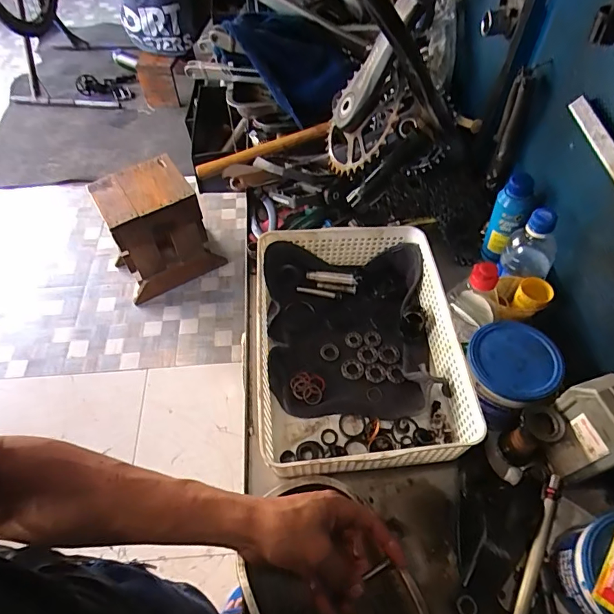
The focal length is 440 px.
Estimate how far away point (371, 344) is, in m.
0.549
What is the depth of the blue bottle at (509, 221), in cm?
65.5
